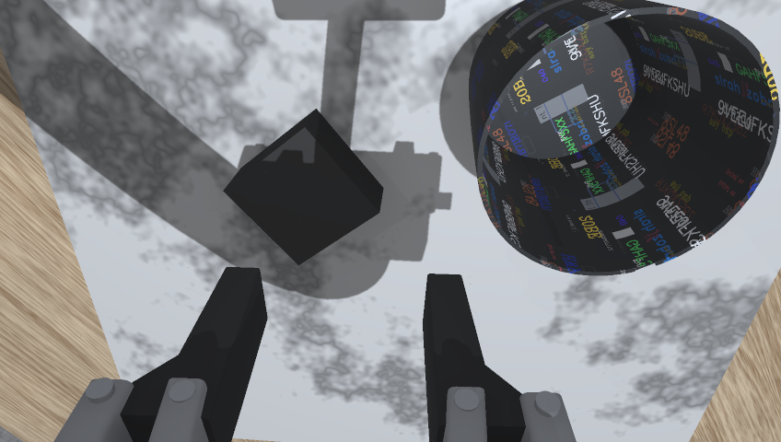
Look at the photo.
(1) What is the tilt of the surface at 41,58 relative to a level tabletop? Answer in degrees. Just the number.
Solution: 0
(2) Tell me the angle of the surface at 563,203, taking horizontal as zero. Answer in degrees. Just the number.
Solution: 87
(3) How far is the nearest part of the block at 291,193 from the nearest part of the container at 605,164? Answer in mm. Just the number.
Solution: 58
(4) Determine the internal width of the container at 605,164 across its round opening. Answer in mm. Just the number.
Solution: 85
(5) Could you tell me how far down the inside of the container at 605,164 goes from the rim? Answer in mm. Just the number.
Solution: 91
